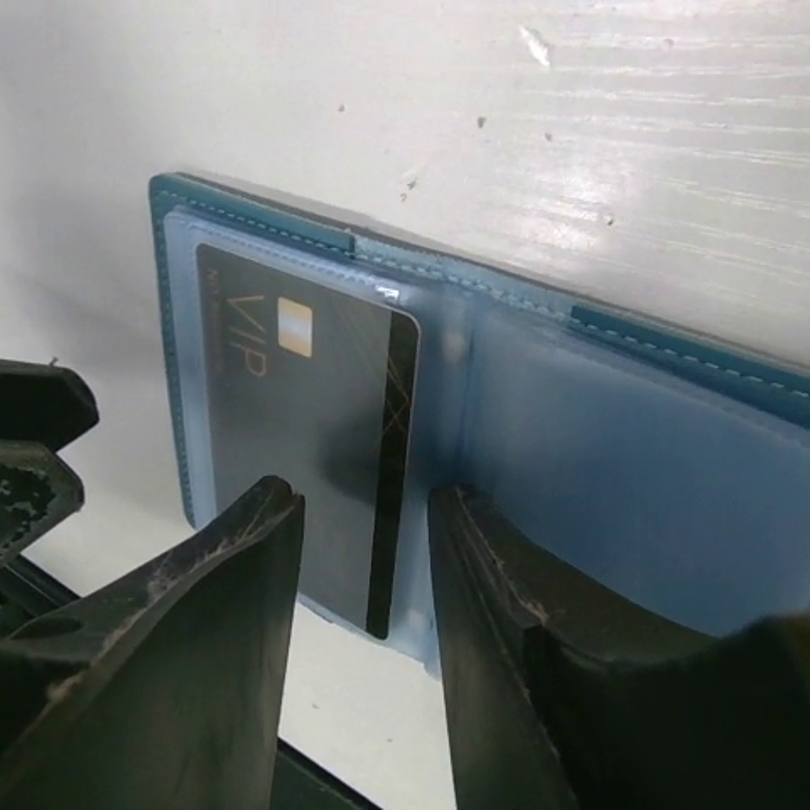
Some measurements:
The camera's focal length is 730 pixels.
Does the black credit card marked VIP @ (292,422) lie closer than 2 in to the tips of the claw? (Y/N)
Y
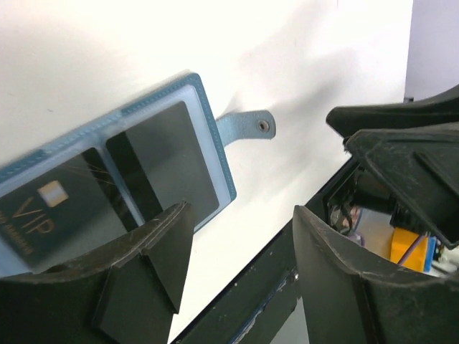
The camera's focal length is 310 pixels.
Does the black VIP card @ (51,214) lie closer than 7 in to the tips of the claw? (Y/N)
Y
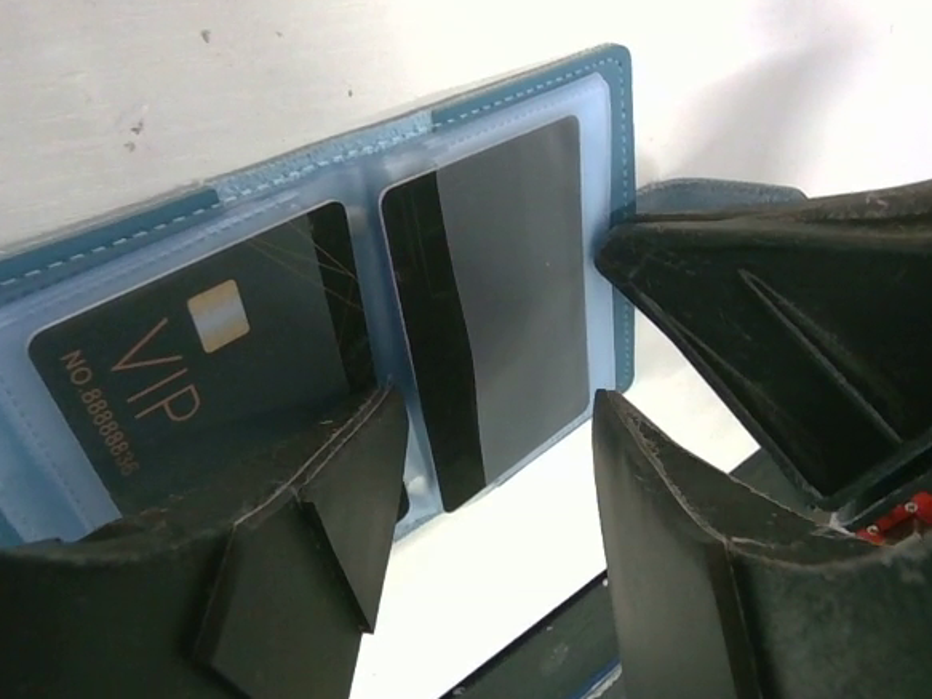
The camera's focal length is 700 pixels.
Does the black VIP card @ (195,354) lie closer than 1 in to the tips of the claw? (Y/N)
N
